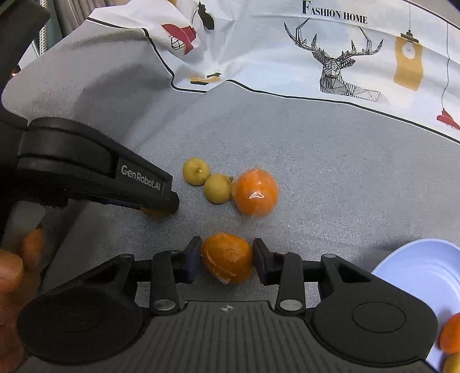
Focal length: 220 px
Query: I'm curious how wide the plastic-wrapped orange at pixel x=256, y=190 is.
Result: ~3.8 centimetres
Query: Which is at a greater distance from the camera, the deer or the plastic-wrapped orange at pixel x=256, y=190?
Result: The deer
